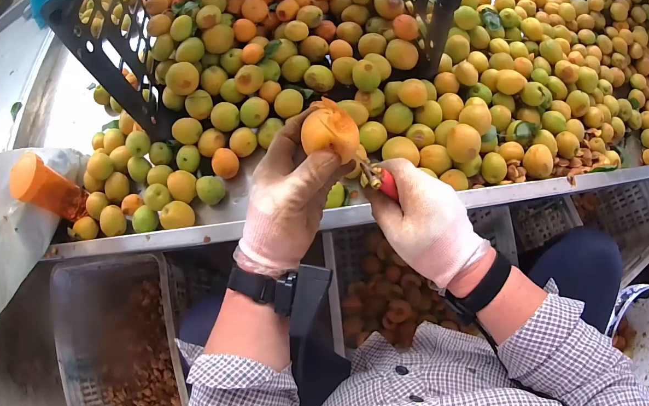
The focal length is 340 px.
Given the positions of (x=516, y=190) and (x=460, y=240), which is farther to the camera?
(x=516, y=190)

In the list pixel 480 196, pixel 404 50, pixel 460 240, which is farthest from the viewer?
pixel 404 50

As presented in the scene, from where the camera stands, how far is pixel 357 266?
81.7cm

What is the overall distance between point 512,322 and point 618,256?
270 millimetres

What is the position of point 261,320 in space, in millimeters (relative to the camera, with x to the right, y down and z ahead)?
(-61, 112, 307)

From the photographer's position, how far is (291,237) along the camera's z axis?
306 mm

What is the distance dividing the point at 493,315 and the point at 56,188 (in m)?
0.65

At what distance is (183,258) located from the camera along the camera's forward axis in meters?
0.70

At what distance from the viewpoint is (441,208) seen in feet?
0.93

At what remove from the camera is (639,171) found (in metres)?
0.41

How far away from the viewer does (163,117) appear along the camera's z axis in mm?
497

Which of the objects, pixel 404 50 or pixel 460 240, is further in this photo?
pixel 404 50

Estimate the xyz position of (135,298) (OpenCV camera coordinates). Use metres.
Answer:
(-0.499, 0.247, 0.759)

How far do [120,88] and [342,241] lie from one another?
0.60 metres

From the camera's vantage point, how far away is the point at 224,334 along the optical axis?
1.017 feet

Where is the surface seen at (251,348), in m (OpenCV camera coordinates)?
(-0.073, 0.141, 0.303)

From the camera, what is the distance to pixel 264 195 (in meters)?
0.30

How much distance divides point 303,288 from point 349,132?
0.15m

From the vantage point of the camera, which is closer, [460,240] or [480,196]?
[460,240]

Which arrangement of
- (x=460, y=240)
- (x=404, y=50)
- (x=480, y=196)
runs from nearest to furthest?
(x=460, y=240) → (x=480, y=196) → (x=404, y=50)

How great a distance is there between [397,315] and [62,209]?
71.2cm

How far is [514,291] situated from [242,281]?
25.6 cm

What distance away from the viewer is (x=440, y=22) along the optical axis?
0.40 m
